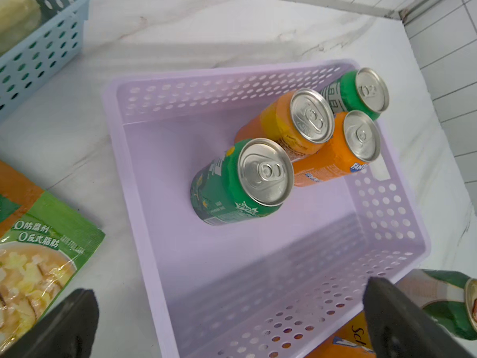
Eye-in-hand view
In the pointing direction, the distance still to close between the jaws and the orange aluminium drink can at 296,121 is 17.7 centimeters.
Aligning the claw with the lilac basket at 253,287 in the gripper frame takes 4.4 centimeters right and 19.0 centimeters down.
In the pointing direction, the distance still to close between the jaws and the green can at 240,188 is 11.4 centimeters.
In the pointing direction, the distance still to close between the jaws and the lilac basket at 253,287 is 14.5 centimeters.
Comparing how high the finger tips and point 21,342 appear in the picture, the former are higher.
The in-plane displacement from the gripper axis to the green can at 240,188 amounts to 2.0 centimeters right and 3.7 centimeters down.
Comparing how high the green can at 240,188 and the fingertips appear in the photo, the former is higher.
